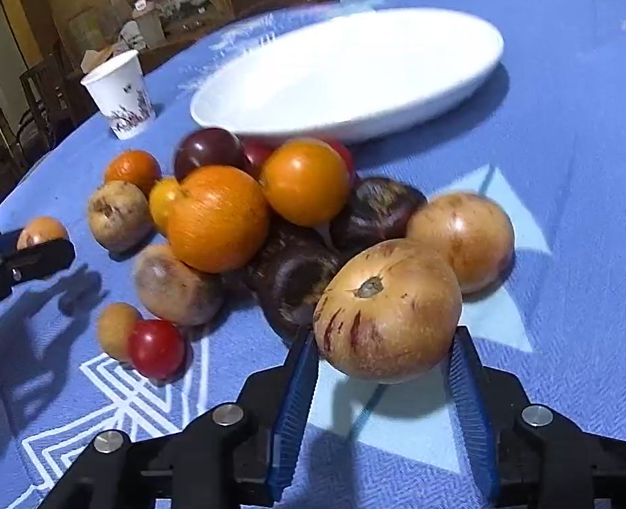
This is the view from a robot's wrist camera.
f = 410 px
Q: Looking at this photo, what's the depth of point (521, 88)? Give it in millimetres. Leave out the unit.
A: 262
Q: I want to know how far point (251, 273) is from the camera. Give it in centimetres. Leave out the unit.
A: 18.4
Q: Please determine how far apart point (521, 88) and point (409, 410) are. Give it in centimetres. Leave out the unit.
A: 25.2
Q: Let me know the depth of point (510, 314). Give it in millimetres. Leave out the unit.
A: 147
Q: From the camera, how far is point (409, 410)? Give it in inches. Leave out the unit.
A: 5.4
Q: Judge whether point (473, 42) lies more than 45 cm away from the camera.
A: No
